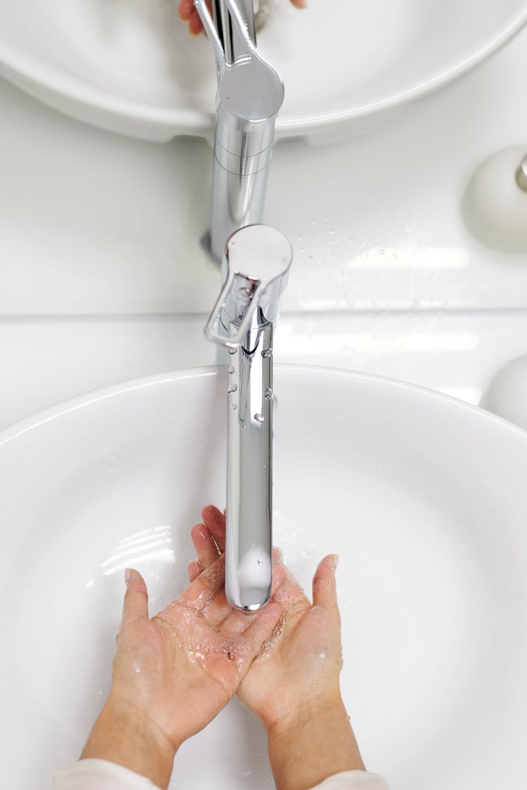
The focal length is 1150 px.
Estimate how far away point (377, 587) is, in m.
0.745
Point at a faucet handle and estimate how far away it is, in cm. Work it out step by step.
Pixel: (249, 284)
Endpoints: (224, 345), (272, 228)
Span in pixels = √((272 − 224)² + (345 − 228)²) = 126 px
Real span ≈ 7.0 cm
Distance = focal length × real span ÷ span in pixels = 1150 × 7.0 ÷ 126 = 63.9 cm
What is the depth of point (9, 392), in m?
0.774
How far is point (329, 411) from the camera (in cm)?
74.6
